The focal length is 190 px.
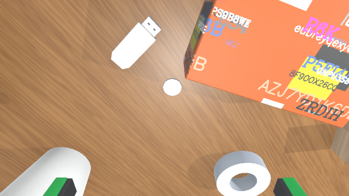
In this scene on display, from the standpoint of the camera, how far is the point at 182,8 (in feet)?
0.516

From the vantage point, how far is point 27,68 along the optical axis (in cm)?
18.3

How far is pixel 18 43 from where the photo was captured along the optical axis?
0.564 feet

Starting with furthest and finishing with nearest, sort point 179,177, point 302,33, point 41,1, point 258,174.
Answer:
point 179,177 → point 258,174 → point 41,1 → point 302,33

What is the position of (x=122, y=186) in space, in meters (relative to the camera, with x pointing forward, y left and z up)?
(0.260, 0.070, -0.121)

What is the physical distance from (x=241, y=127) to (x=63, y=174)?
19.4 cm

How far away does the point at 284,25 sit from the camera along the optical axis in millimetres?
117

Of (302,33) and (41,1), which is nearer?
(302,33)

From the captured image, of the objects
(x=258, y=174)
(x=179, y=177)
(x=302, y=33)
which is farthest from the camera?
(x=179, y=177)

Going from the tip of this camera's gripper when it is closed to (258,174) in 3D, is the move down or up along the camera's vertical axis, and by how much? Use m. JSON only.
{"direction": "down", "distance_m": 0.045}

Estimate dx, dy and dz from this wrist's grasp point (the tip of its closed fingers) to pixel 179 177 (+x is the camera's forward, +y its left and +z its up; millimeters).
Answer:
(156, -7, -62)

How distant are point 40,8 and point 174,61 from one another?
11.9cm

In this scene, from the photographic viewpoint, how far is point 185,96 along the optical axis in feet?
0.640

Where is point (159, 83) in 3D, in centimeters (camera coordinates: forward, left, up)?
(18.9, 1.5, 1.5)

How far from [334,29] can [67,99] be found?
0.750ft

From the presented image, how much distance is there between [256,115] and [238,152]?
52 millimetres

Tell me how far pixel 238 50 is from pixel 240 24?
1.6 cm

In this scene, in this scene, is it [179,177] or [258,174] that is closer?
[258,174]

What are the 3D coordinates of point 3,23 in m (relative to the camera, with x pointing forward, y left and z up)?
(0.164, 0.147, 0.064)

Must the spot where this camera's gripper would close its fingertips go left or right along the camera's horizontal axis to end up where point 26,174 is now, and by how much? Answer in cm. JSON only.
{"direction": "left", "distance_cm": 14.5}

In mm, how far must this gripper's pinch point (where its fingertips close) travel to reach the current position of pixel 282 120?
163

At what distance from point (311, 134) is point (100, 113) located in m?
0.235

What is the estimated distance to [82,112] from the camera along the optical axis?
0.674ft

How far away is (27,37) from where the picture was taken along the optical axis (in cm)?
17.0

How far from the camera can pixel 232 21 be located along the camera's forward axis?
116mm

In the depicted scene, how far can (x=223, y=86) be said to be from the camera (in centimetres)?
13.6

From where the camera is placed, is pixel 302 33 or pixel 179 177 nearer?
pixel 302 33
